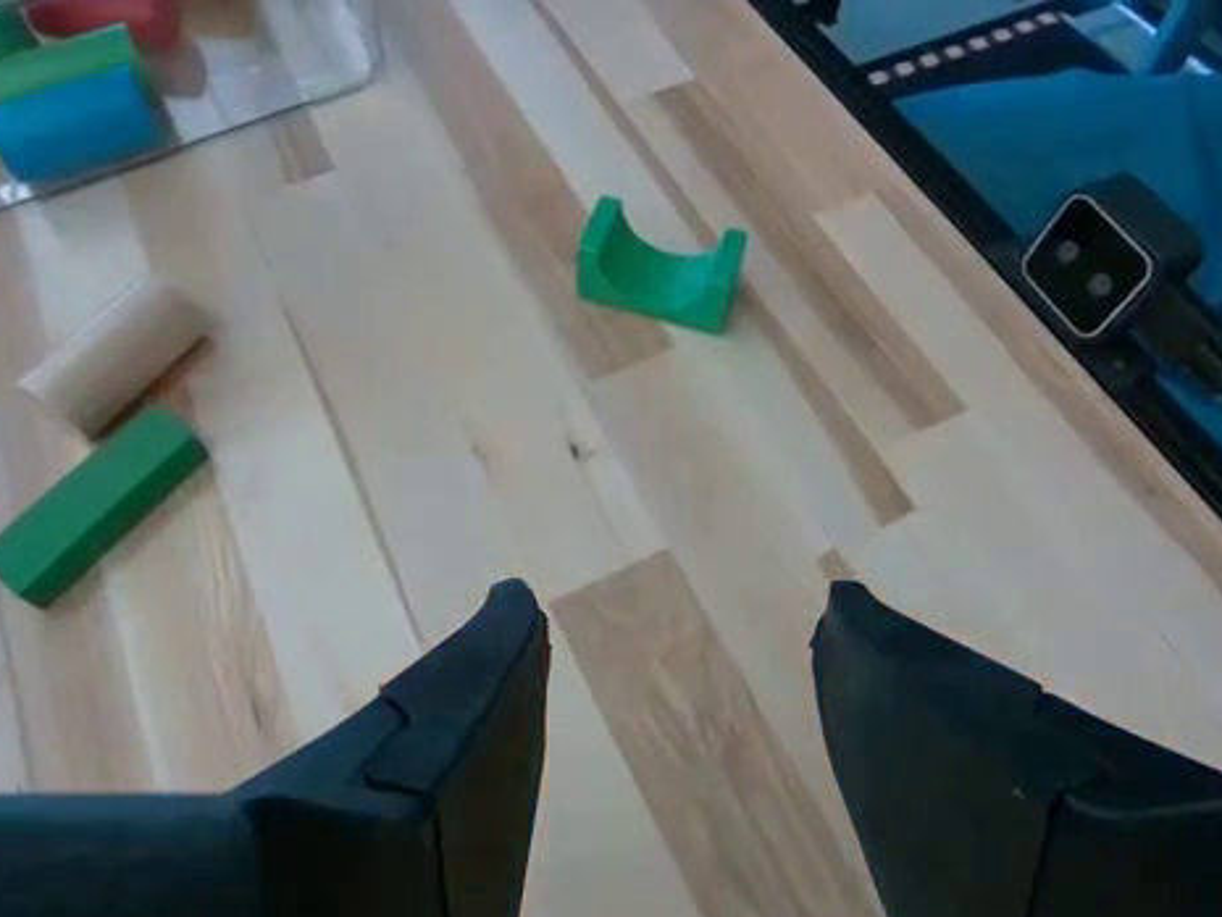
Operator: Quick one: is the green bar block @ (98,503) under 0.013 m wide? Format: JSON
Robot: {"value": false}
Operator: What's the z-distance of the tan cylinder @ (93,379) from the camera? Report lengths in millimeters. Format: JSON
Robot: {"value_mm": 294}
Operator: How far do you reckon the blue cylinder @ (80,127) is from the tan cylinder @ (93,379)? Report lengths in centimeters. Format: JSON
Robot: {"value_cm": 13.0}
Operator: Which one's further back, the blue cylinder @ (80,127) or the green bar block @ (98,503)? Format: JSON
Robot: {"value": "blue cylinder"}
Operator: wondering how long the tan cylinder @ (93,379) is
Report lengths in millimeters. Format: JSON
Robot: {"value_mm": 60}
